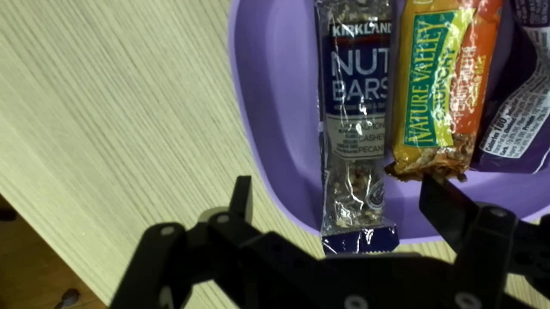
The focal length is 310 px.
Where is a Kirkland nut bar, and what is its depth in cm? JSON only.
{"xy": [354, 99], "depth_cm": 15.9}
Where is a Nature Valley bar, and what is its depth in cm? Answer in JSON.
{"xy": [434, 85], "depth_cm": 15.2}
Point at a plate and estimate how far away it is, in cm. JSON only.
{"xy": [283, 111], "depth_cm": 19.5}
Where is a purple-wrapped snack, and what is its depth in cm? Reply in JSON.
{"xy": [515, 128], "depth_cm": 15.6}
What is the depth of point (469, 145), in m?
0.17
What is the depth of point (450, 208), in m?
0.13
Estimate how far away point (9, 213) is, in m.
1.19
